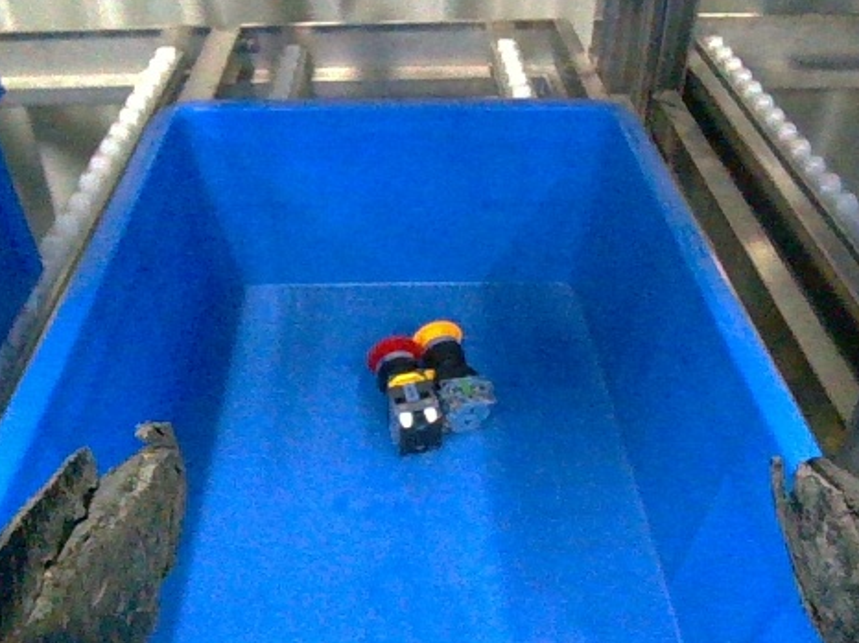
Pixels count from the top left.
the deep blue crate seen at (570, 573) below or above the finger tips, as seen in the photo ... below
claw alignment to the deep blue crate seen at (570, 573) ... 78 mm right and 277 mm down
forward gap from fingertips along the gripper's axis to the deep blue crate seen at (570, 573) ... 217 mm
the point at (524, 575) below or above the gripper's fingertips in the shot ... below
